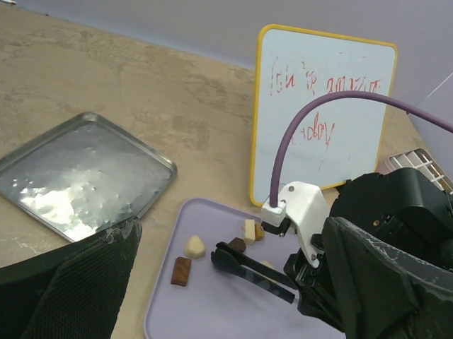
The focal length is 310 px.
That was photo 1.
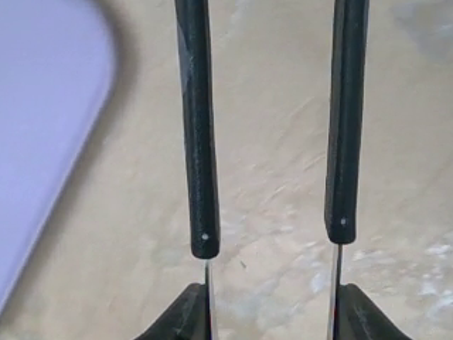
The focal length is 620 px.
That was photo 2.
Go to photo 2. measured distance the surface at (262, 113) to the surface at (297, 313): 4 in
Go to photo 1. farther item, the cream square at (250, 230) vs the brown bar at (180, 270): the cream square
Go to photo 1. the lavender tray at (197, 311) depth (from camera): 16 in
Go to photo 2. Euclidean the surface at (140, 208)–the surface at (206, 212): 8 in
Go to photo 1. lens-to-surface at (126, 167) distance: 19 in
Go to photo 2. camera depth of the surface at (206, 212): 5 in
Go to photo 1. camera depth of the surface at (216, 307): 16 in
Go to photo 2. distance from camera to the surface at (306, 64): 11 in
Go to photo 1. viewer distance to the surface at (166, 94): 24 in
